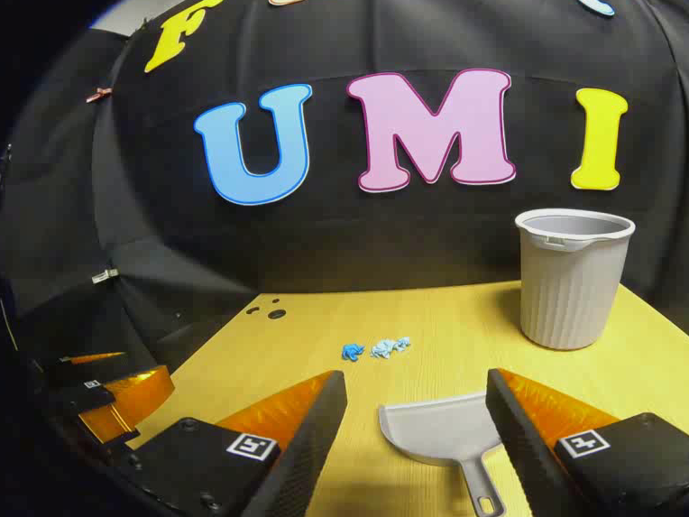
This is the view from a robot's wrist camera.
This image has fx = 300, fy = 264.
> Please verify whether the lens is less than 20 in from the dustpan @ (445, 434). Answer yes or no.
yes
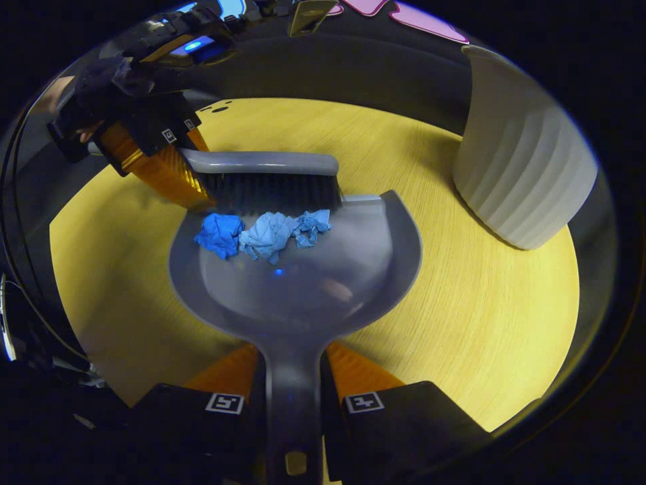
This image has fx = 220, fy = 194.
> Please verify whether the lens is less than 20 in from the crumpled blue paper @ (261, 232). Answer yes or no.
yes
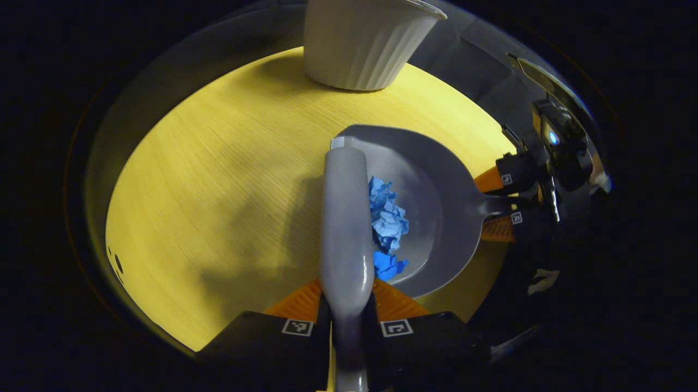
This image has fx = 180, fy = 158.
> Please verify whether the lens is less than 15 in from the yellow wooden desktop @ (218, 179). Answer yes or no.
yes
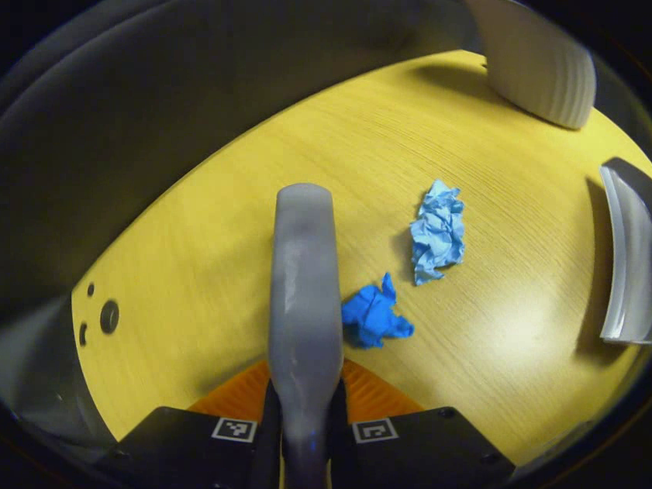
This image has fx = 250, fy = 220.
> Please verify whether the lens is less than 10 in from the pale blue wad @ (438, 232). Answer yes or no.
yes
